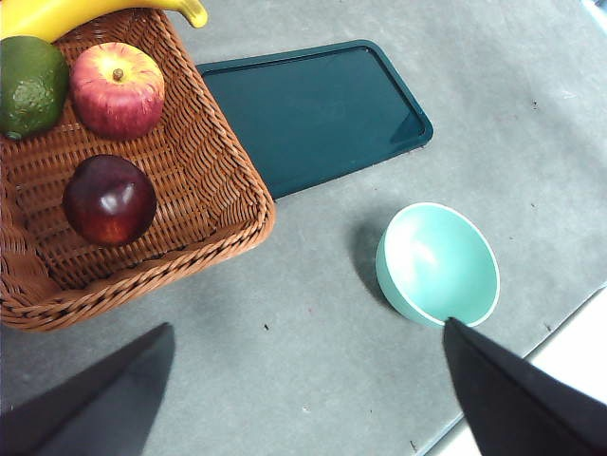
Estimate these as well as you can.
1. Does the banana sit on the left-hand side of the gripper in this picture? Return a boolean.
true
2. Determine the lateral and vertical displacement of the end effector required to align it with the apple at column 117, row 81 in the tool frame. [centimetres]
14.7 cm to the left, 6.1 cm up
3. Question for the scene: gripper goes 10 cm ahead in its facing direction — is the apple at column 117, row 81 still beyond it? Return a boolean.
true
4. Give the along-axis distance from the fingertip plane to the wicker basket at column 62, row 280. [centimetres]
17.9 cm
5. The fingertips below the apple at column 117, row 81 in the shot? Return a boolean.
true
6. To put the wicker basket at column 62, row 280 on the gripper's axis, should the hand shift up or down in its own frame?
down
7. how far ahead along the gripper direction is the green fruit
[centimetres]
22.7 cm
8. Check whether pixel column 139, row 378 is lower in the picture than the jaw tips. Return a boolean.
true
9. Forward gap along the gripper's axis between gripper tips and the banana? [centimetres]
27.2 cm
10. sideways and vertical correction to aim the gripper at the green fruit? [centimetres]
20.2 cm to the left, 6.0 cm up
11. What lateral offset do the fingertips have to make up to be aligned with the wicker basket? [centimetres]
18.3 cm to the left
